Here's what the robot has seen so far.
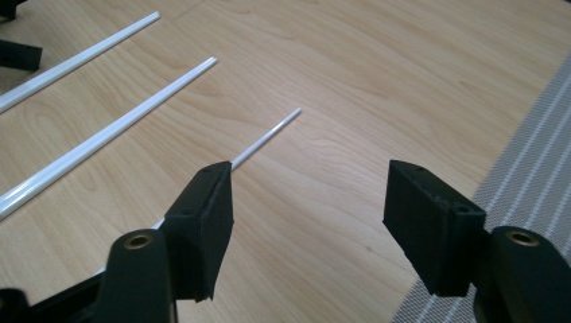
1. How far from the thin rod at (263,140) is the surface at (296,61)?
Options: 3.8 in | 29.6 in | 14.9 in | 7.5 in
3.8 in
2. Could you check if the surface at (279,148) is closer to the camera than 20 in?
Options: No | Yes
Yes
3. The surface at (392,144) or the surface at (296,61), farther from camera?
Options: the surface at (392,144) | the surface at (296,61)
the surface at (296,61)
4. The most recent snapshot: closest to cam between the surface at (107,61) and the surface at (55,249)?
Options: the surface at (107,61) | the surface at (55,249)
the surface at (55,249)
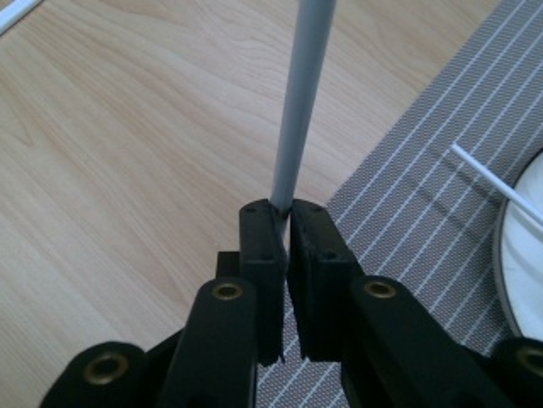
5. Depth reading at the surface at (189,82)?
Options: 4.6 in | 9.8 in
9.8 in
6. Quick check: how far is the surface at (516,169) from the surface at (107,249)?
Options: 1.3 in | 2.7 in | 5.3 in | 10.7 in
10.7 in
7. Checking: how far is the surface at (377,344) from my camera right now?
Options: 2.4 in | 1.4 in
2.4 in
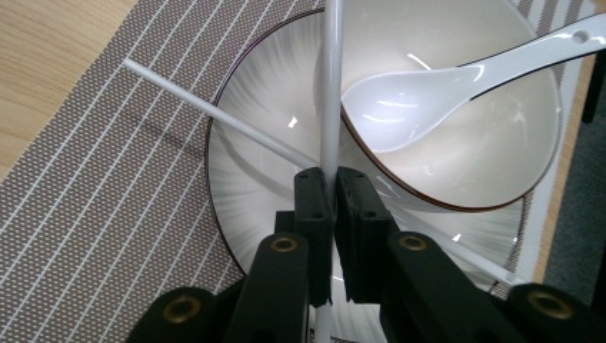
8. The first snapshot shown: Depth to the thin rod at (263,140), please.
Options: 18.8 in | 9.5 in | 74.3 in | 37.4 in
9.5 in
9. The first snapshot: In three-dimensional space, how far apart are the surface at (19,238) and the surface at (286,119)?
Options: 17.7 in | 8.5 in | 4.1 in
8.5 in
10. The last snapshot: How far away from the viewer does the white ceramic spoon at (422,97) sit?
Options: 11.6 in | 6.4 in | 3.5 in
6.4 in
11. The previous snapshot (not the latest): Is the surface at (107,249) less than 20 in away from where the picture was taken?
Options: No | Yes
Yes
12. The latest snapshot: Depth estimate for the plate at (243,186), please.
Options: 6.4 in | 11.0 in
6.4 in
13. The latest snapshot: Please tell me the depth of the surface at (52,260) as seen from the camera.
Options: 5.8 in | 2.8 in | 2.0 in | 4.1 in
5.8 in
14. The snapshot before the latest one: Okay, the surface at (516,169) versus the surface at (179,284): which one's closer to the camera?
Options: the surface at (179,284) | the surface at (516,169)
the surface at (179,284)
